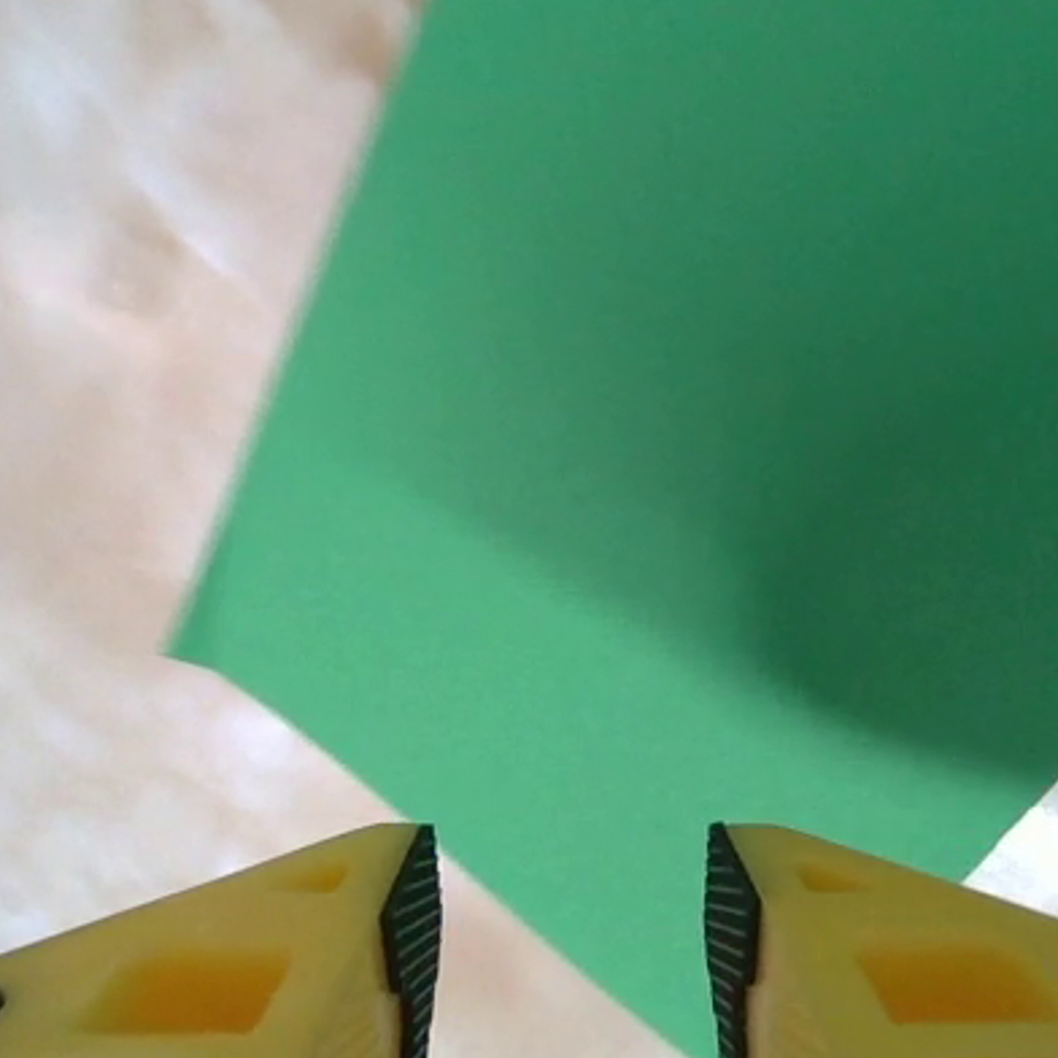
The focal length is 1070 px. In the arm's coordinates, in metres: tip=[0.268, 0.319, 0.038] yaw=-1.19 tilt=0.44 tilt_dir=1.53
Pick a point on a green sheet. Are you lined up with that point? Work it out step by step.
Green sheet: pixel (881, 265)
Spot straight below the gripper: (677, 717)
Gap right in the picture ≈ 0.020 m
Gap up in the picture ≈ 0.051 m
Picture right, in the arm's axes = (cos(yaw), sin(yaw)) = (cos(-1.19), sin(-1.19)) = (0.372, -0.928)
Picture up, in the arm's axes = (-sin(yaw), cos(yaw)) = (0.928, 0.372)
Move = gap right * picture right + gap up * picture up = 0.020 * (0.372, -0.928) + 0.051 * (0.928, 0.372) = (0.055, 0.000) m
Goal = tip + move = (0.268, 0.319) + (0.055, 0.000) = (0.323, 0.319) m
Distance to move = sqrt(0.055^2 + 0.000^2) = 0.055 m
Lined up (within 0.02 m)? 0.055 >= 0.02, so no
